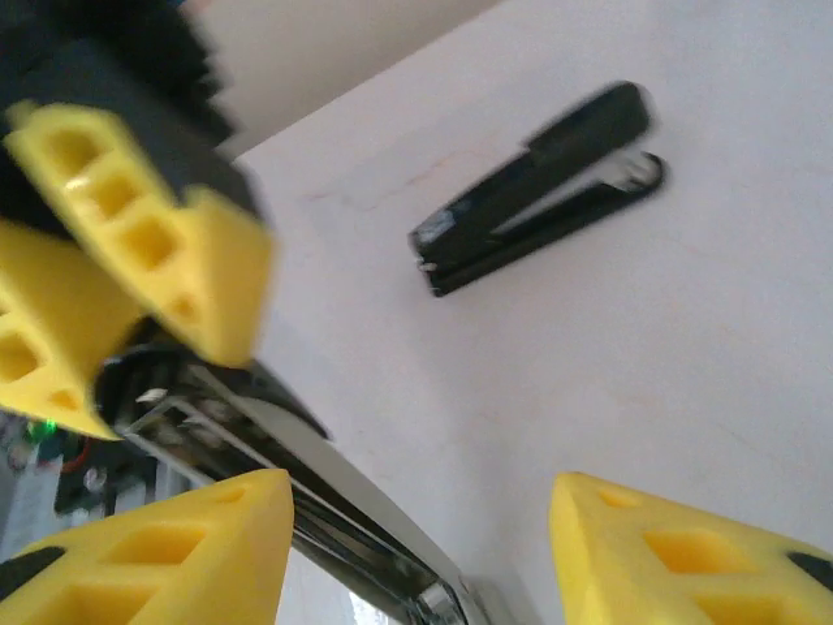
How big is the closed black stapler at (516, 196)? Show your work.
Real size ≈ 13.9 cm
Opposite edges: (413, 248), (650, 129)
Size in the image = √((650 - 413)² + (248 - 129)²) = 265 px
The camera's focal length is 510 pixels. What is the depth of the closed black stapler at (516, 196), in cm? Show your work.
Depth = focal length · real size / size in the image = 510 · 13.9 / 265 = 26.8 cm
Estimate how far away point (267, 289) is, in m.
0.127
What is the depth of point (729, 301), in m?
0.235
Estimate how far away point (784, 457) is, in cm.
19.1
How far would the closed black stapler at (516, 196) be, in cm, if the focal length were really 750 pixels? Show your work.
Depth = focal length · real size / size in the image = 750 · 13.9 / 265 = 39.3 cm
